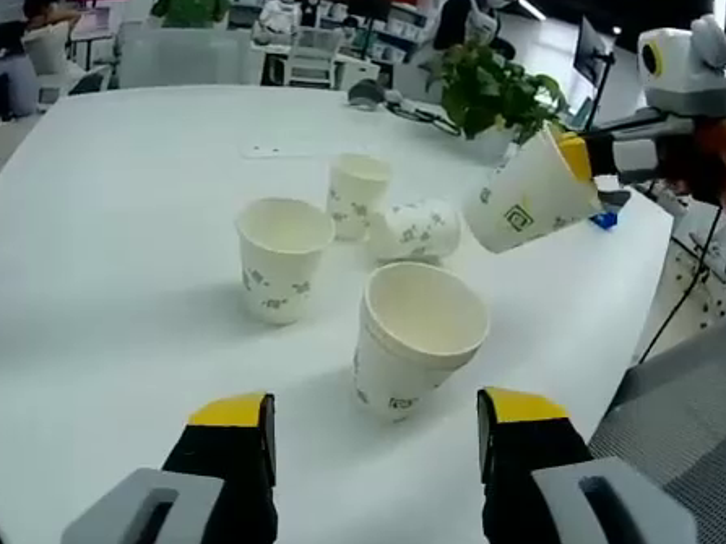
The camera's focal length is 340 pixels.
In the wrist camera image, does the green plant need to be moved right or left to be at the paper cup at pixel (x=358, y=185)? left
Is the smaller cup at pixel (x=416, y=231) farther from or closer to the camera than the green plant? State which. closer
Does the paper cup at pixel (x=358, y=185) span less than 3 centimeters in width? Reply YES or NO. NO
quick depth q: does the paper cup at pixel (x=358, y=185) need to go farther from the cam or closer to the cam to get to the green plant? farther
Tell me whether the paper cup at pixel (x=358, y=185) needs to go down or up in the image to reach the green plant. up
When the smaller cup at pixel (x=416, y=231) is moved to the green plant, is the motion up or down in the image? up
